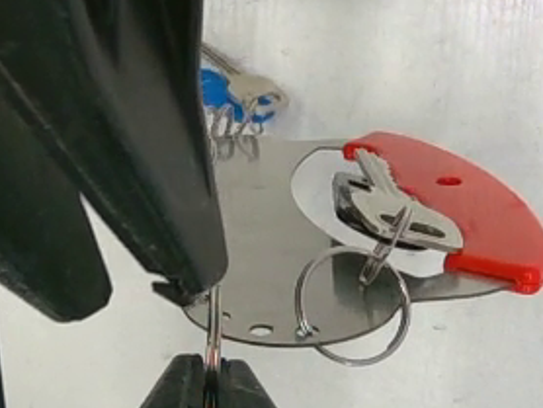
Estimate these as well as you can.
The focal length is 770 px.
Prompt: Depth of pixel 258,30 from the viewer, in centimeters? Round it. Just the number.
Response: 33

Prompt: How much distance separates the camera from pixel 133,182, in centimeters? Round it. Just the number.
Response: 9

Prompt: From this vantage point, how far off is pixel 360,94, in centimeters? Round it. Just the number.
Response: 33

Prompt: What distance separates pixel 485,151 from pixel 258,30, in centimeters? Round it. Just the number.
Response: 11

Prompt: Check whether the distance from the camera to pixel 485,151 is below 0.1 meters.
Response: Nope

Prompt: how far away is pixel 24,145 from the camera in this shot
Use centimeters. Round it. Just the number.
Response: 10

